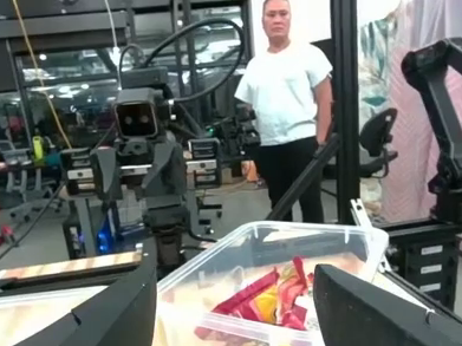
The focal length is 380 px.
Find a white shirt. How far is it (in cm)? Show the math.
Pixel: (282, 77)
Edge pixels: (274, 54), (303, 137)
Apparent size = √((303 − 274)² + (137 − 54)²) = 88 px
Actual size ≈ 49.1 cm
Distance = focal length × actual size / apparent size = 380 × 49.1 / 88 = 212.0 cm
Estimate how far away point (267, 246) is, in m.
0.531
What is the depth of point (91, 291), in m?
0.411
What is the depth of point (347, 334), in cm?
8.6
